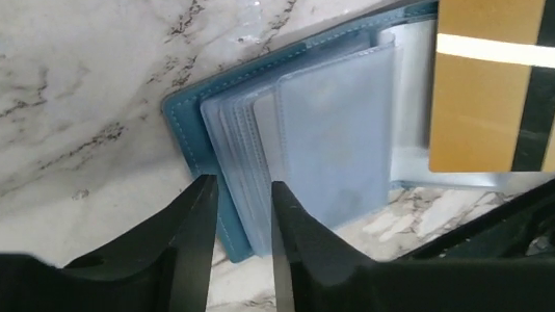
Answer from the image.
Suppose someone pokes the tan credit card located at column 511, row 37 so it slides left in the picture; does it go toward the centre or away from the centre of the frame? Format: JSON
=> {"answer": "toward the centre"}
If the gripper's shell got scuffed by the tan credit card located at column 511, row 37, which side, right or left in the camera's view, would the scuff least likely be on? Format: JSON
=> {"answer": "left"}
